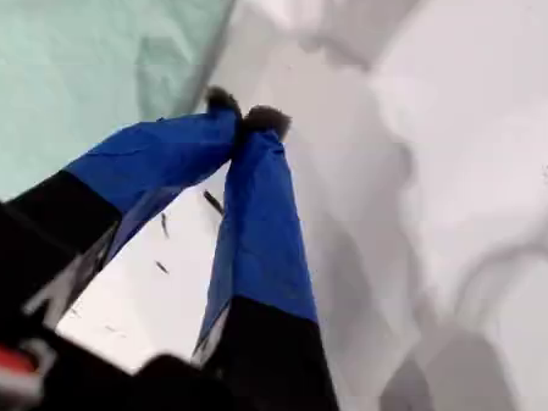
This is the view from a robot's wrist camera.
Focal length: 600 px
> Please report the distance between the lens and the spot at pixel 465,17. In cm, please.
15.9 centimetres, roughly.
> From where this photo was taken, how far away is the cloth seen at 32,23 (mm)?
The camera is 244 millimetres from the cloth seen at 32,23.
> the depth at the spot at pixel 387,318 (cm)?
Roughly 20.0 centimetres from the viewpoint.
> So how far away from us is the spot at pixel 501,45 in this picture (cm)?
That's 15.7 centimetres.
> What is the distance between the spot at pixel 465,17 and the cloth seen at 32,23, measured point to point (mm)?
It's about 176 millimetres.
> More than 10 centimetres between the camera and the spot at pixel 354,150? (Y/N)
Y
